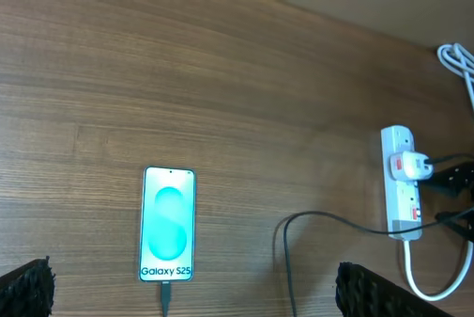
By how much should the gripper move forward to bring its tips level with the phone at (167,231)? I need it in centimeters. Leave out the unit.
25.0

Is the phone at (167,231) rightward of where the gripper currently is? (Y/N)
N

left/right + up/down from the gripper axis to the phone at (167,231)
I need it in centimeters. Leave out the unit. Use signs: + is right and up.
-4.3, -17.5

